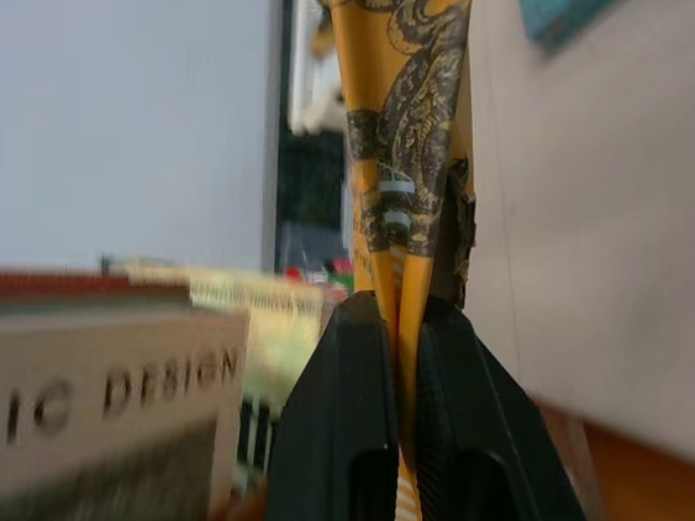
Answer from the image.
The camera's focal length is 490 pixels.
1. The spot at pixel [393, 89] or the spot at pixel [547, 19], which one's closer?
the spot at pixel [393, 89]
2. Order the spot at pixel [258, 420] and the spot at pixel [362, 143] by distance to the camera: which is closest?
the spot at pixel [362, 143]
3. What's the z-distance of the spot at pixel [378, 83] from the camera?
7.6 cm
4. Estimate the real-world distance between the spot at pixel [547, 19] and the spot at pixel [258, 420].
37.5 cm
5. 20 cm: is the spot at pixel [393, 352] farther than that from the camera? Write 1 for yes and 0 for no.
0
